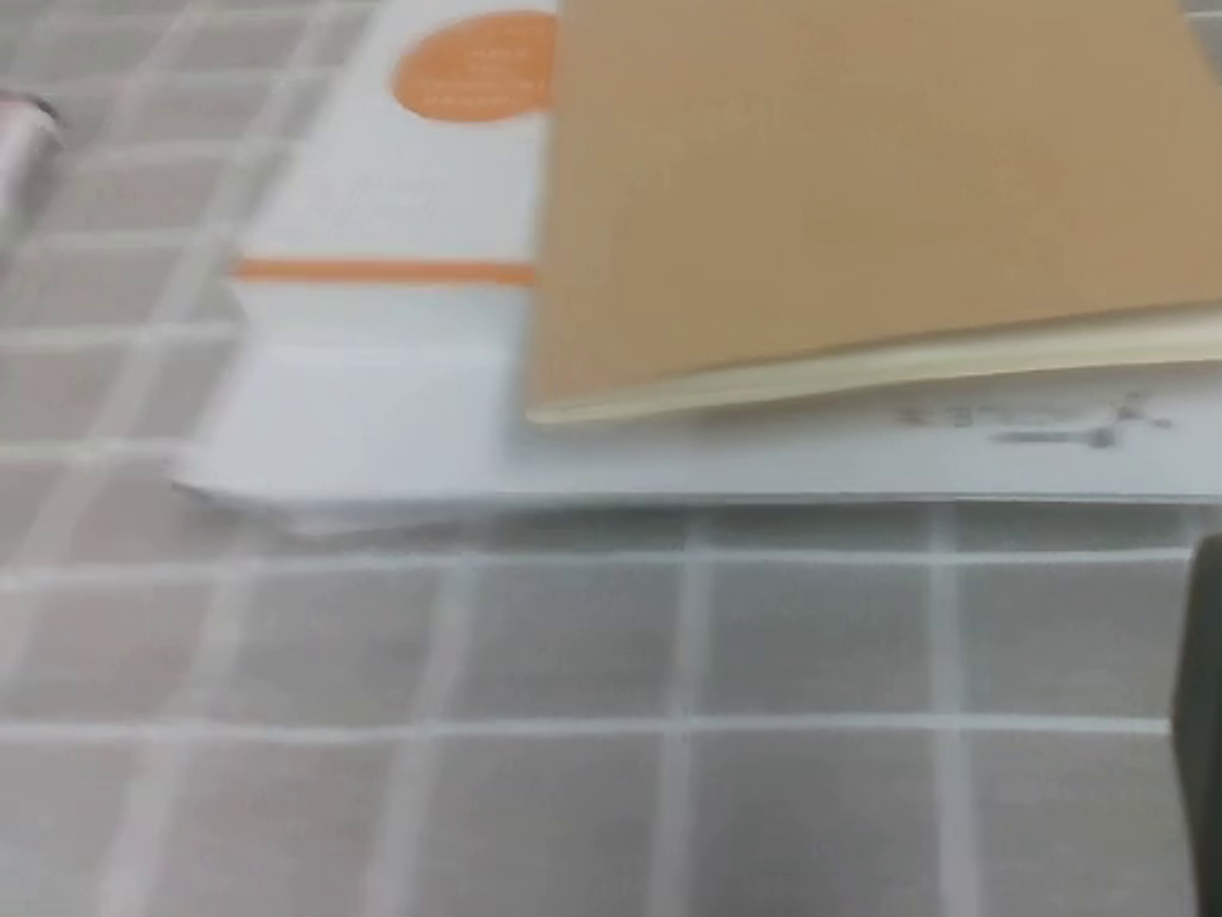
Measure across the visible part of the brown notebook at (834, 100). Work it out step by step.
Physical span ~ 13.7 cm
Endpoints: (554, 127), (1205, 65)
Span in pixels = sqrt((1205 - 554)**2 + (127 - 65)**2) = 654 px
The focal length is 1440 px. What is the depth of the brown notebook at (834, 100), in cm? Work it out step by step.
Depth = focal length * physical span / span in pixels = 1440 * 13.7 / 654 = 30.2 cm
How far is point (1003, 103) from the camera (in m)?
0.291
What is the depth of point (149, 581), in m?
0.302
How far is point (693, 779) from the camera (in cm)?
24.9
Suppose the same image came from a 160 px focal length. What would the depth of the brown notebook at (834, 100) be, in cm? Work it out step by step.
Depth = focal length * physical span / span in pixels = 160 * 13.7 / 654 = 3.4 cm
